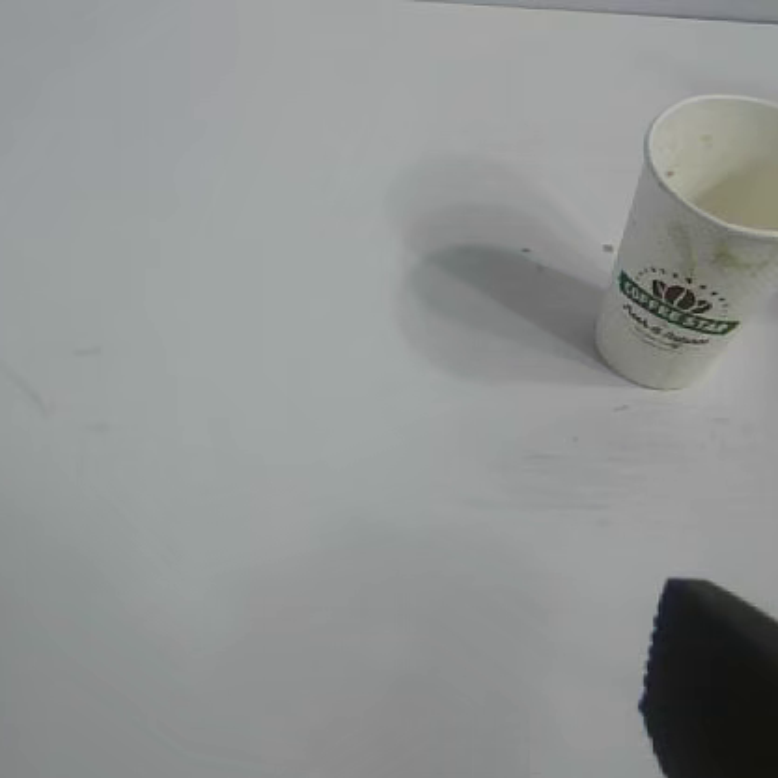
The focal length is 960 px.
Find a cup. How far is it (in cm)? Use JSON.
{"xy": [747, 181], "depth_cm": 44.7}
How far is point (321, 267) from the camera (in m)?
0.51
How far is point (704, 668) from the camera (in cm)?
11.0
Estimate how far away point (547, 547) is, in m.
0.41
